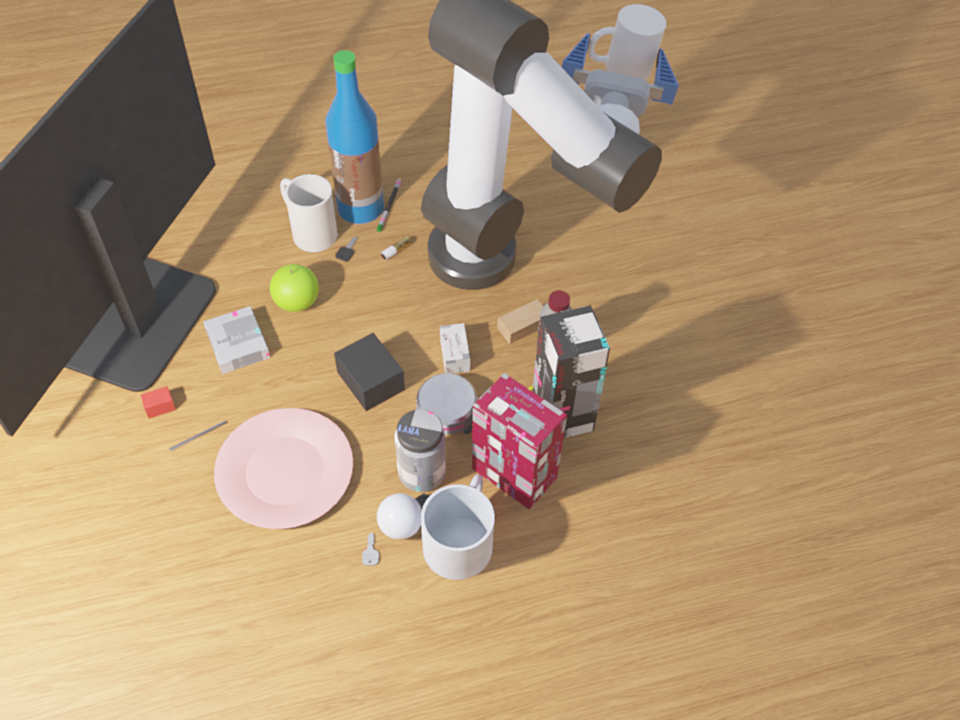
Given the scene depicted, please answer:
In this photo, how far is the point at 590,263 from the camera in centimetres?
168.1

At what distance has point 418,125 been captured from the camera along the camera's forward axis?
185.3 cm

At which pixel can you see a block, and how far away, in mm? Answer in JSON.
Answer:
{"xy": [157, 402], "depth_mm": 1488}

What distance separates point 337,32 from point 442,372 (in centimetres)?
79.0

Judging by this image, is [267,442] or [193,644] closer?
[193,644]

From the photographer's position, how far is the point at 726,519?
4.691ft

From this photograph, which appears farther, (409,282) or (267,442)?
(409,282)

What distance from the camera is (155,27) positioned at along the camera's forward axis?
4.619 ft

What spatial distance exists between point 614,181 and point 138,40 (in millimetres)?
644

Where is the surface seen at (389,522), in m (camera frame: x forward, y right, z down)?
(1.366, -0.115, 0.207)

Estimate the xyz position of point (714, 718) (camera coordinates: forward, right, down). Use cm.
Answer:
(127.9, 27.9, 42.7)

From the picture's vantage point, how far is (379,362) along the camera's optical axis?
4.936 ft

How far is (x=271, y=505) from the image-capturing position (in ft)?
4.68

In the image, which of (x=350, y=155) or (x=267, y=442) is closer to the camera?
(x=267, y=442)

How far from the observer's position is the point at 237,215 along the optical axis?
5.667 feet

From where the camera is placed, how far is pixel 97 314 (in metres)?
1.49

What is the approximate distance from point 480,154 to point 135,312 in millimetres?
541

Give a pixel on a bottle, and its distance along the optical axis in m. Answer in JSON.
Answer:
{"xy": [354, 147], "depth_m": 1.585}

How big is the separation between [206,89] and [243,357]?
0.61 m
